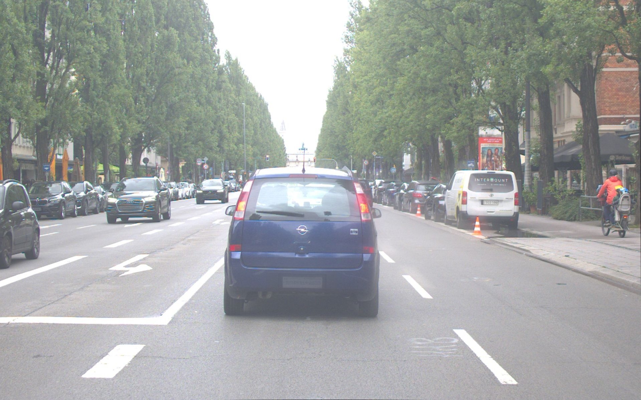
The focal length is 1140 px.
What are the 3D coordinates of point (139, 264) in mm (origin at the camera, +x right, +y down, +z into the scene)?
(-3073, 1171, 19619)

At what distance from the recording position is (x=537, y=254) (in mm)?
23753

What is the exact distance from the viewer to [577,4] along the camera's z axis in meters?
32.0

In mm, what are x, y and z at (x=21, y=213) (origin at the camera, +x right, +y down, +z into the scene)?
(-5220, 302, 20110)

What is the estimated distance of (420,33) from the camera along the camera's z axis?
69.2m

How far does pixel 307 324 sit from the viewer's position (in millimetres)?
11730

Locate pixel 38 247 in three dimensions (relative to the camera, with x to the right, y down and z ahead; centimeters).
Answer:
(-506, 93, 2064)

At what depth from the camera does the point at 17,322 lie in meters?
11.9

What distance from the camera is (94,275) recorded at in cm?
1729

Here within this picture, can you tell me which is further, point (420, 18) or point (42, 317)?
point (420, 18)

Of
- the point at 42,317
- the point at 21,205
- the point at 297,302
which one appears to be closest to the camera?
the point at 297,302

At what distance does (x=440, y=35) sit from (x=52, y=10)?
24.4m

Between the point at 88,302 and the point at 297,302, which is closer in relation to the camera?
the point at 297,302

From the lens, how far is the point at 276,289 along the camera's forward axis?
37.2ft

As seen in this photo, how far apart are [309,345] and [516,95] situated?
46.4 metres

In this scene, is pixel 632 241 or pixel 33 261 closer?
pixel 33 261

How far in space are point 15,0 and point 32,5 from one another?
27.9 ft

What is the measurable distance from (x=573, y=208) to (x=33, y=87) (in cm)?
3270

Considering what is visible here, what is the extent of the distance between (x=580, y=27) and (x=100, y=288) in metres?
21.0

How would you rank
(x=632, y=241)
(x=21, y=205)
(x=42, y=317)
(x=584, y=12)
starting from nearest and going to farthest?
(x=42, y=317), (x=21, y=205), (x=632, y=241), (x=584, y=12)

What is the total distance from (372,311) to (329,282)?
640 millimetres

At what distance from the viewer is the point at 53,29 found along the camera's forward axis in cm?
7180

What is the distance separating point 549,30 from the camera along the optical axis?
133ft
